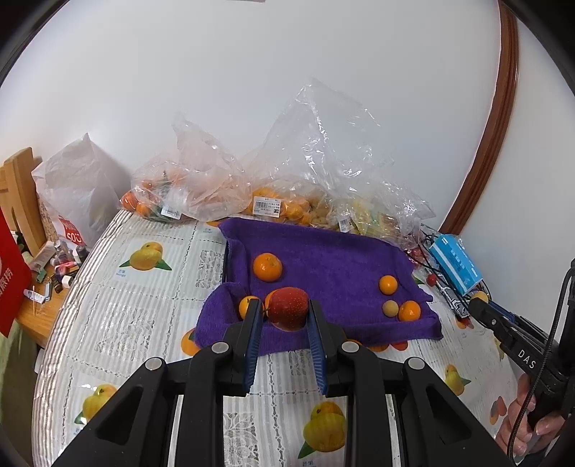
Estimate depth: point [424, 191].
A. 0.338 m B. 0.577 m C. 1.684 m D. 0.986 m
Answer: B
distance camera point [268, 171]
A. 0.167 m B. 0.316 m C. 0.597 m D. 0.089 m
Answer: B
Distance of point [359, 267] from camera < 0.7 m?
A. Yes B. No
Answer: A
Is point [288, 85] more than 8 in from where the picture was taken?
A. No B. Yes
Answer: B
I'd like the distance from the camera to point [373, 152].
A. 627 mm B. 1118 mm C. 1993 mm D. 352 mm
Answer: D
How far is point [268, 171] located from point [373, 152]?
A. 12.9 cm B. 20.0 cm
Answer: B
